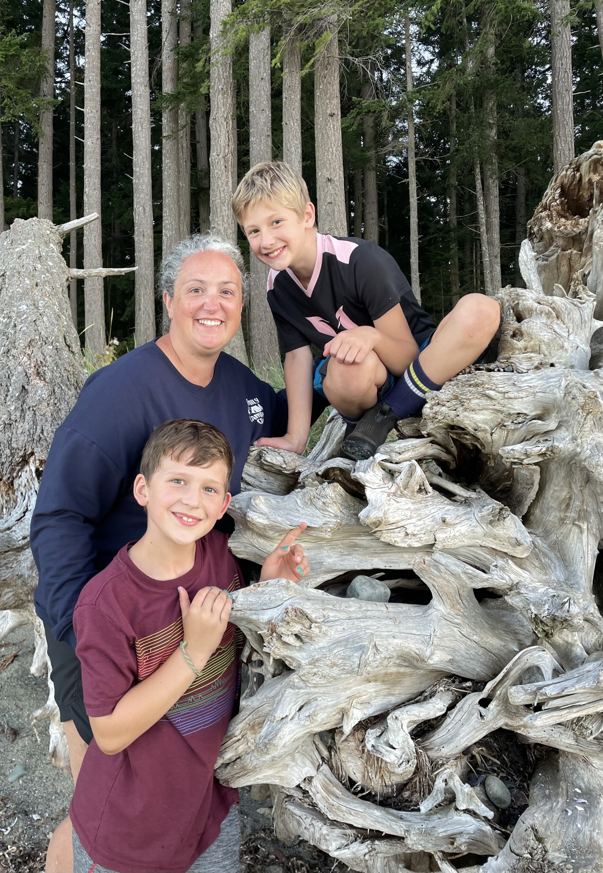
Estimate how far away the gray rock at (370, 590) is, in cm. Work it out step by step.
Edges: (347, 587), (390, 595)
True size ≈ 16.4 cm
Apparent size = √((390 - 347)² + (595 - 587)²) = 44 px
Focal length ≈ 610 px
Depth = focal length × true size / apparent size = 610 × 16.4 / 44 = 227.4 cm
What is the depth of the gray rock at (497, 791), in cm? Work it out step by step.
Edges: (486, 776), (508, 807)
True size ≈ 12.6 cm
Apparent size = √((508 - 486)² + (807 - 776)²) = 38 px
Depth = focal length × true size / apparent size = 610 × 12.6 / 38 = 202.3 cm
